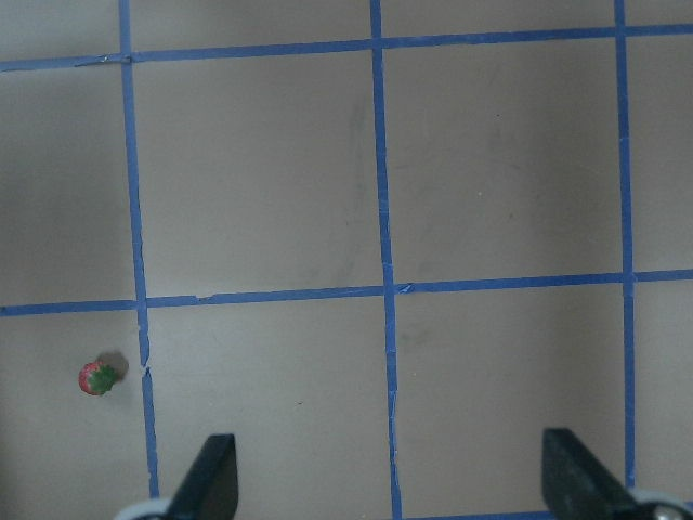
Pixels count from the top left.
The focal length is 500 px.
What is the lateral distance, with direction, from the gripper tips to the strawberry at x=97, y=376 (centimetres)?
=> 24.9 to the left
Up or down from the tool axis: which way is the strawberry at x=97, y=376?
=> down
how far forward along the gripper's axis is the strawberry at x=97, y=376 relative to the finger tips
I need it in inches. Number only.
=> 11.8
